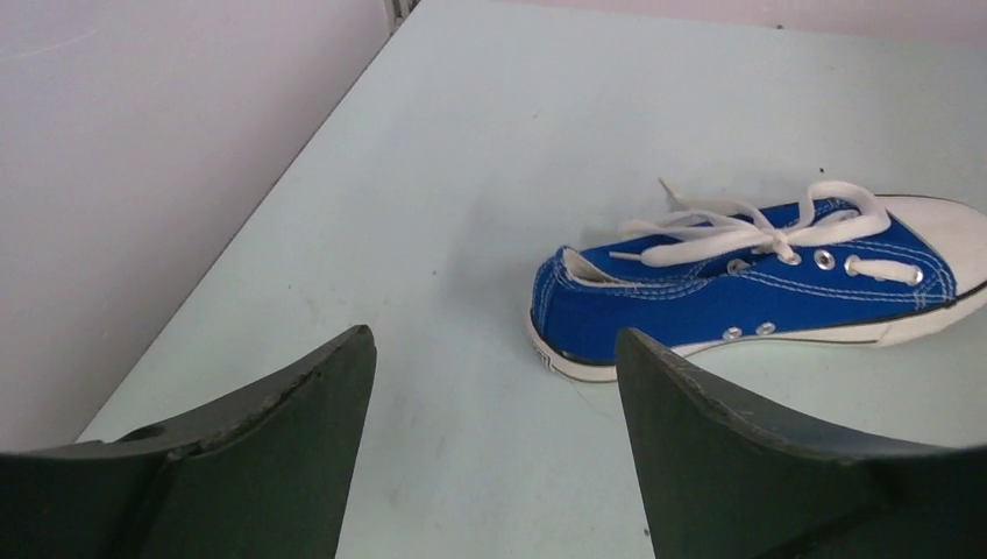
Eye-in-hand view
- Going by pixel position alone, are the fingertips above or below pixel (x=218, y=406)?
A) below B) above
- B) above
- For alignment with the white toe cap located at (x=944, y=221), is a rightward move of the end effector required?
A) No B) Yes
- B) Yes
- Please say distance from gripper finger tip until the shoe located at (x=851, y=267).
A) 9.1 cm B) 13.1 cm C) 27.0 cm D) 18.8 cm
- D) 18.8 cm
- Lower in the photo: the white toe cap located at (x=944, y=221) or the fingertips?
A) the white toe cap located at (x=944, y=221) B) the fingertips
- B) the fingertips
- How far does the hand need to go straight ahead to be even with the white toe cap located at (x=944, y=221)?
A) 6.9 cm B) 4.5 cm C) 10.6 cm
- C) 10.6 cm
